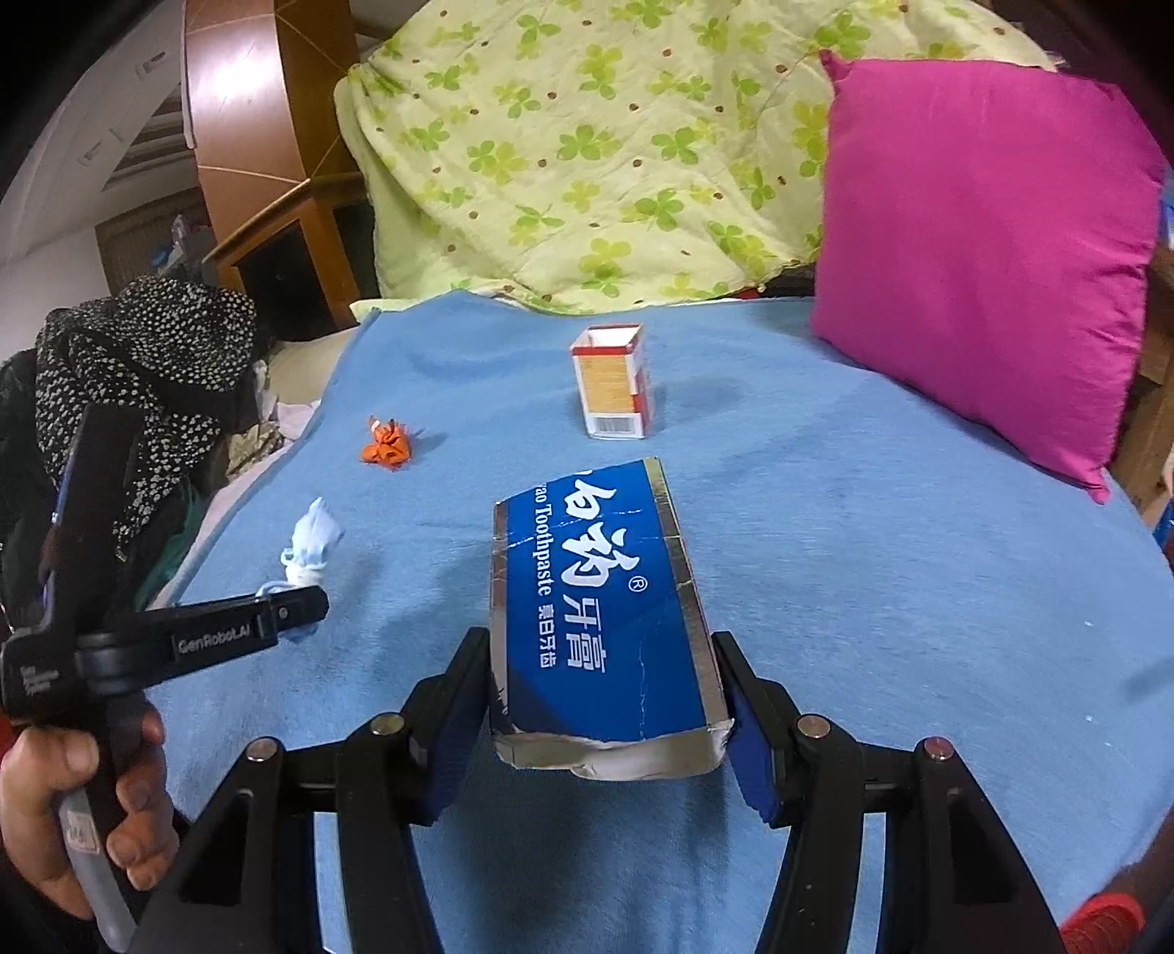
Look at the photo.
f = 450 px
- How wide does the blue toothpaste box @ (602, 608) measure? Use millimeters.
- 53mm
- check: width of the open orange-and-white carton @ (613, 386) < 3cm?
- nope
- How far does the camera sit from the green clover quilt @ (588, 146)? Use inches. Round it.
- 28in
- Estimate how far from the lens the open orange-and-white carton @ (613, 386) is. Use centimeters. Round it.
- 33cm
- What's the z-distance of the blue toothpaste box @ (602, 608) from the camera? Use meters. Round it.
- 0.11m
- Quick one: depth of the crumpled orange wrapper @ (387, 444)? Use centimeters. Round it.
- 41cm
